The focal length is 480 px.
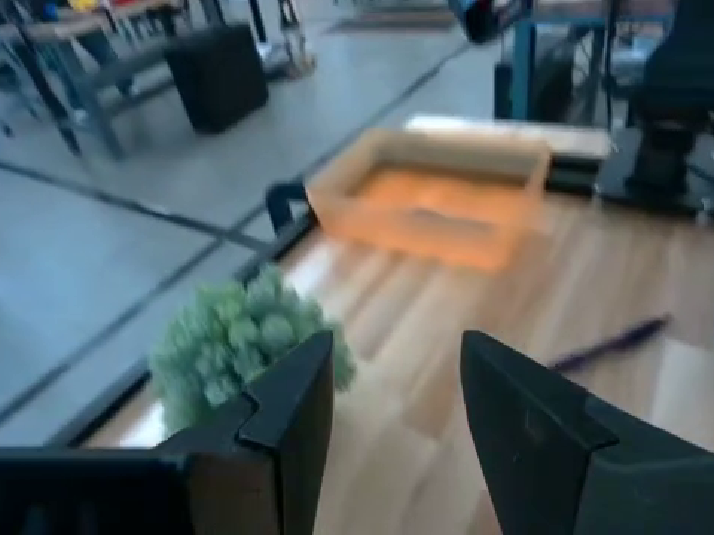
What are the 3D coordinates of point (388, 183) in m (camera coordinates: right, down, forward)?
(0.046, -0.122, 0.704)

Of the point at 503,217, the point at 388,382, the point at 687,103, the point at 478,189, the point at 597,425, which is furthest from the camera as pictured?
the point at 478,189

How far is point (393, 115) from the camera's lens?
3.13 metres

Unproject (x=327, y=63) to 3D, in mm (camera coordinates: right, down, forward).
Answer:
(-264, -1854, 4373)

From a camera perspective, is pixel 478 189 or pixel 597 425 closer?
pixel 597 425

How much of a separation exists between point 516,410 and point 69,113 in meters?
4.72

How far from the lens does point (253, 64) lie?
362.0 cm

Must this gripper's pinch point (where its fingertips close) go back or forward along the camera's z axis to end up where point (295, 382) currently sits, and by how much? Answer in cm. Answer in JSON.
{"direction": "back", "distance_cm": 3.2}

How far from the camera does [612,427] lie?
6.3 centimetres

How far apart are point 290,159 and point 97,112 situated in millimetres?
1727

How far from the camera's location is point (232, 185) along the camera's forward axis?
9.302 feet

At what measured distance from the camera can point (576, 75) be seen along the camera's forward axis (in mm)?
2250

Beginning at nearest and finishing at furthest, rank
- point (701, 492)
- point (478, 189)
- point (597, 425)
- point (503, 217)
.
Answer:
1. point (701, 492)
2. point (597, 425)
3. point (503, 217)
4. point (478, 189)

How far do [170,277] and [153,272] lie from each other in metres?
0.12

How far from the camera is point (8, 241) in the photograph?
2.80 metres

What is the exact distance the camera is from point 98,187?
3160 mm

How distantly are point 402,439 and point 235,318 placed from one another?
0.548ft

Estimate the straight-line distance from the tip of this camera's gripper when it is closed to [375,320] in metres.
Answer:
0.39

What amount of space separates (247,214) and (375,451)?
7.398 feet

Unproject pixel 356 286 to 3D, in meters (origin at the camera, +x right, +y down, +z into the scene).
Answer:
(-0.001, 0.021, 0.541)

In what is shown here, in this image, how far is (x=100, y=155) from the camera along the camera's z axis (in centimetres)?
361.9

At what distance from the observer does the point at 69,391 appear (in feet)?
5.76

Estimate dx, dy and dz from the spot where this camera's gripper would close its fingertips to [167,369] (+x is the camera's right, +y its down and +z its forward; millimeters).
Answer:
(-133, 45, 199)

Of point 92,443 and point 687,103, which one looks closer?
point 92,443

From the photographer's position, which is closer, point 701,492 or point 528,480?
point 701,492

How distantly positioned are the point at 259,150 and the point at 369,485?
9.921 feet

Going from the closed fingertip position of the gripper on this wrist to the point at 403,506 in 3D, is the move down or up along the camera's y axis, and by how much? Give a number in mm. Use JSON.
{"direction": "down", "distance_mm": 151}
